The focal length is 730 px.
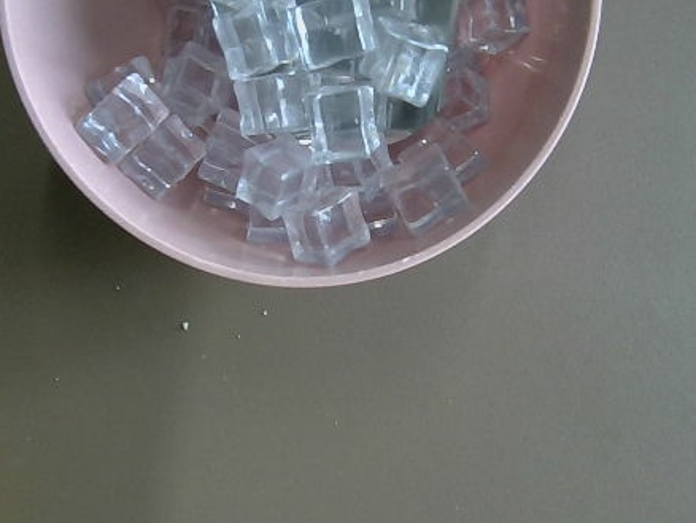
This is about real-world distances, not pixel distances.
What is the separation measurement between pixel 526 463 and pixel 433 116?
0.182m

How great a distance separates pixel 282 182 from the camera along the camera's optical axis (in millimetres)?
261

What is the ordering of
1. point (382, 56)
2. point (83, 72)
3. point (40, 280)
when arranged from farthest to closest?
point (40, 280)
point (83, 72)
point (382, 56)

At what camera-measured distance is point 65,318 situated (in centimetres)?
33.4

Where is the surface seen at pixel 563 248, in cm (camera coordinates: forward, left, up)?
(35.3, -10.1, 0.6)

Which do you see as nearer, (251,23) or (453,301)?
(251,23)

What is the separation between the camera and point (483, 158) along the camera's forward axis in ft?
0.939

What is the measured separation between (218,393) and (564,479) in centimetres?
17.0

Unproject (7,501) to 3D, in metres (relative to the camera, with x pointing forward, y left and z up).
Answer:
(0.334, 0.159, -0.112)

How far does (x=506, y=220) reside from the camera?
350 millimetres

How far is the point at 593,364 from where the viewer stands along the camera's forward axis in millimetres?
356

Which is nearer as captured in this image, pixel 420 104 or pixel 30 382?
pixel 420 104

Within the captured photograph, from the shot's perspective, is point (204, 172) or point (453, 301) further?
point (453, 301)

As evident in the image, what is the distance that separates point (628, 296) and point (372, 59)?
0.602 feet

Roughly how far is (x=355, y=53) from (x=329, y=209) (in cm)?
5.4

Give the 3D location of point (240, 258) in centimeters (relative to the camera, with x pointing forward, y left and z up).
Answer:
(26.4, 3.9, 0.1)

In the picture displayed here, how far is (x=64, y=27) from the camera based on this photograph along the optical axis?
26.6 centimetres

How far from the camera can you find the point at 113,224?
1.098 ft

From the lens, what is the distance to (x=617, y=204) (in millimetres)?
354

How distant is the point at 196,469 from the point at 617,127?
254 mm

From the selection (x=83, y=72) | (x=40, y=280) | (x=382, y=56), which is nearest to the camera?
(x=382, y=56)

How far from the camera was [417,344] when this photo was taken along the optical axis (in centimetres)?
34.8

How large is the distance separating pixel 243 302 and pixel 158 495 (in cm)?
9.9
